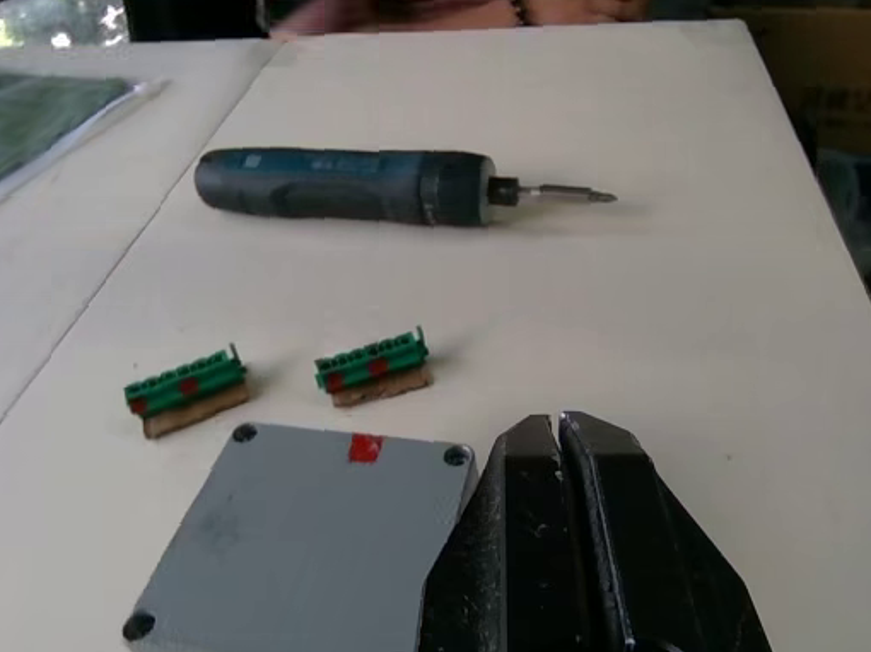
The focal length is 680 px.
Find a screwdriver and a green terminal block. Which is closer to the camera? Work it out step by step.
Screwdriver: pixel (398, 186), depth ~ 35.1 cm
Green terminal block: pixel (349, 369), depth ~ 28.2 cm
Depths: 28.2 < 35.1
Closer to the camera: green terminal block
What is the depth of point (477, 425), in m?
0.275
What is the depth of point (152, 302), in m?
0.342
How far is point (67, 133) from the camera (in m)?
0.471
